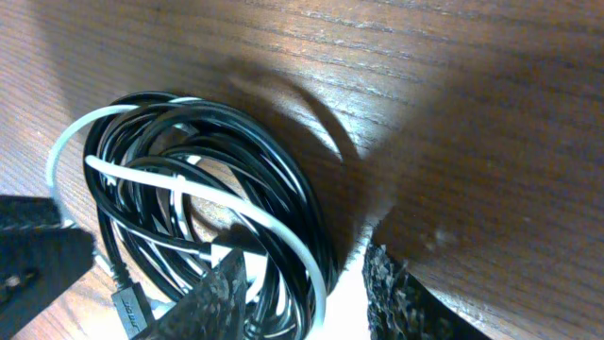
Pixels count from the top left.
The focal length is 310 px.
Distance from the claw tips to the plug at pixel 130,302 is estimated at 89 millimeters.
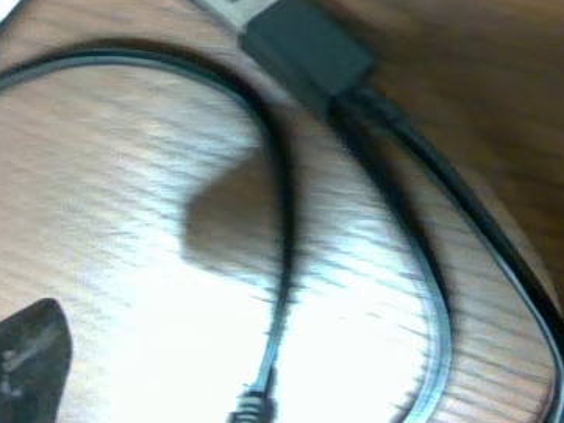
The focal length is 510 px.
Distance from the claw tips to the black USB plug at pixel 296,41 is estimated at 58 millimeters.
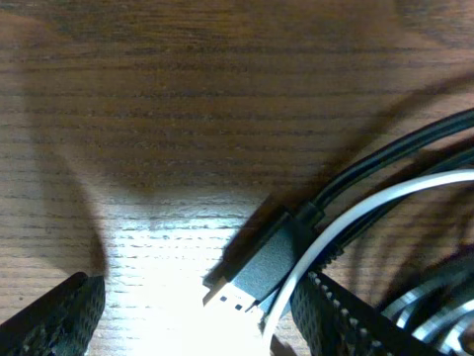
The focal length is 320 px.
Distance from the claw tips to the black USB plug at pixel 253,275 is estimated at 18 millimeters.
